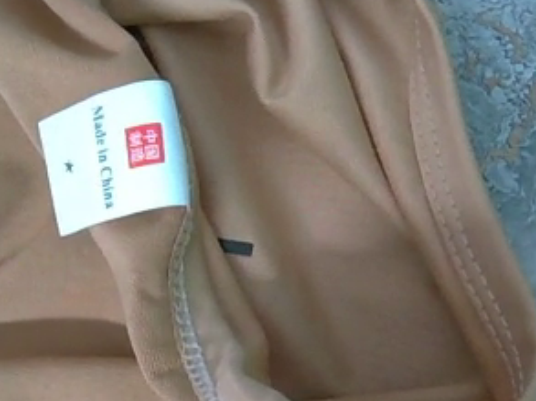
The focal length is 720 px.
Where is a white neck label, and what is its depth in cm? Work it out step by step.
Position in the image: (114, 154)
Opposite edges: (49, 172), (182, 138)
Size in pixels = √((182 − 49)² + (172 − 138)²) = 137 px
Actual size ≈ 2.9 cm
Distance from the camera = focal length × actual size / size in pixels = 720 × 2.9 / 137 = 15.2 cm
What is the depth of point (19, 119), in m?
0.152
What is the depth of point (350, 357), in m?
0.159
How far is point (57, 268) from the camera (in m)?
0.164
